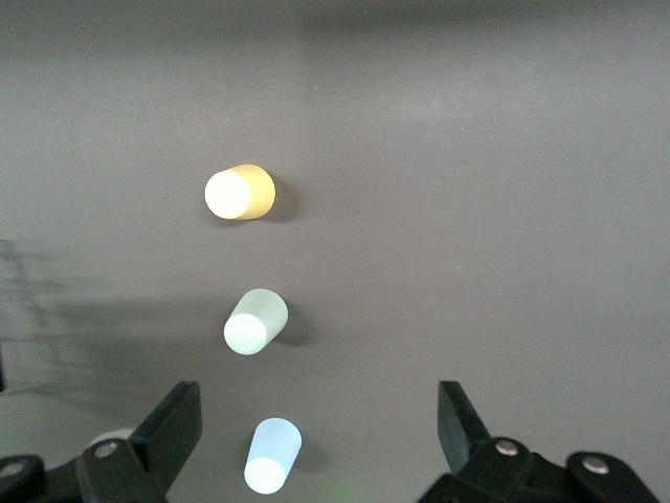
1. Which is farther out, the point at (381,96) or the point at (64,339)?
The point at (64,339).
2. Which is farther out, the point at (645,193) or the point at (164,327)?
The point at (164,327).
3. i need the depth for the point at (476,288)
56.8 centimeters.
